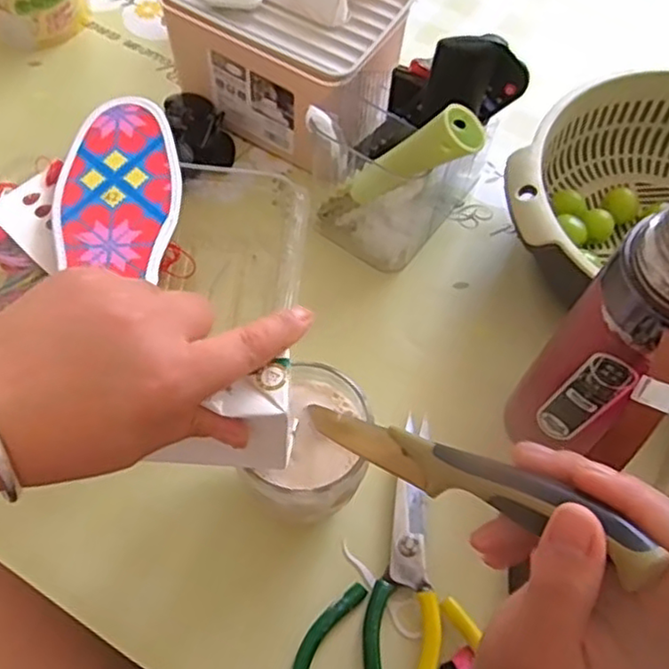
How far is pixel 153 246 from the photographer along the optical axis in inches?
17.49

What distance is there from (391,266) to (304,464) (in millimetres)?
201

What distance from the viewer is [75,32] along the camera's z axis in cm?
62.4

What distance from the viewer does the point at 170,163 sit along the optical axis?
1.551 feet

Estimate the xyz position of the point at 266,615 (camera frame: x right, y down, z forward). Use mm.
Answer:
(-41, 171, 395)

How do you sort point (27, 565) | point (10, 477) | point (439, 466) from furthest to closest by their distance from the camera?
point (27, 565), point (439, 466), point (10, 477)

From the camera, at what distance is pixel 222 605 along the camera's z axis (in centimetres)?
39.8

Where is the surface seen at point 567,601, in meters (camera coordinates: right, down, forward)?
(0.077, 0.088, 0.216)

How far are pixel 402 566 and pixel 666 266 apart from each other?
0.732 feet

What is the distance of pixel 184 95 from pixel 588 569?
1.611ft

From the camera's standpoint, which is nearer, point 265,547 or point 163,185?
point 265,547

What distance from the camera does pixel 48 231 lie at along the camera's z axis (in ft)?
1.51

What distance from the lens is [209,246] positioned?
514 mm

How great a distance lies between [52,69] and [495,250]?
426 millimetres

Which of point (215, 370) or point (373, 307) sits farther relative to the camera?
point (373, 307)

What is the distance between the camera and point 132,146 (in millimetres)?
479

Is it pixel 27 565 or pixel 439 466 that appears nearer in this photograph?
pixel 439 466

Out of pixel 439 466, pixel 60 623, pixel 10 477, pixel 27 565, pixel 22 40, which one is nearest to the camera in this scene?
pixel 10 477

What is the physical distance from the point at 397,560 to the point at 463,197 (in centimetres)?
29.4

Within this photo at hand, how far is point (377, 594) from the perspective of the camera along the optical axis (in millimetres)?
388

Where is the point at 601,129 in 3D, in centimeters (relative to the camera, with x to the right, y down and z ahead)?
(21.3, -16.3, 54.4)

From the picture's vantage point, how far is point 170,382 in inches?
9.83

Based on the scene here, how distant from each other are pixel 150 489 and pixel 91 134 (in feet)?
0.84
